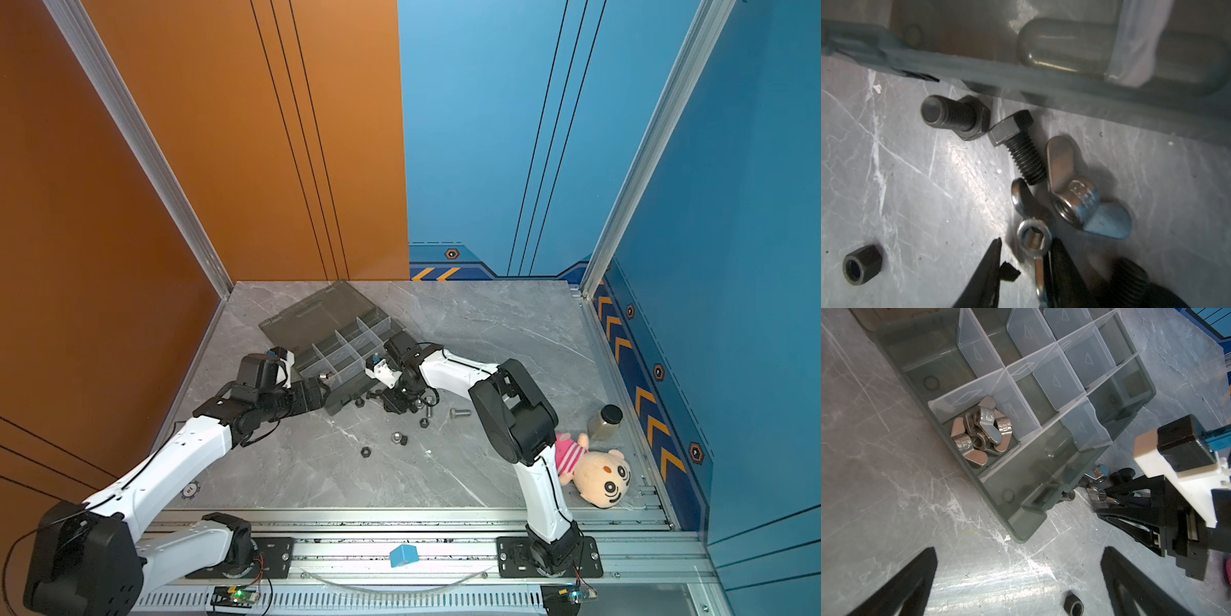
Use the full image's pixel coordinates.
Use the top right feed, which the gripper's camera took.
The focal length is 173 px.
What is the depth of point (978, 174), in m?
0.107
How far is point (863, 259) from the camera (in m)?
0.121
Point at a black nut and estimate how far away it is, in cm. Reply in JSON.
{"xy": [862, 263], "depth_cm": 11.9}
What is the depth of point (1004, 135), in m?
0.079
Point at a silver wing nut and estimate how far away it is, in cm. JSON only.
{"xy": [1034, 240], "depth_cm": 8.5}
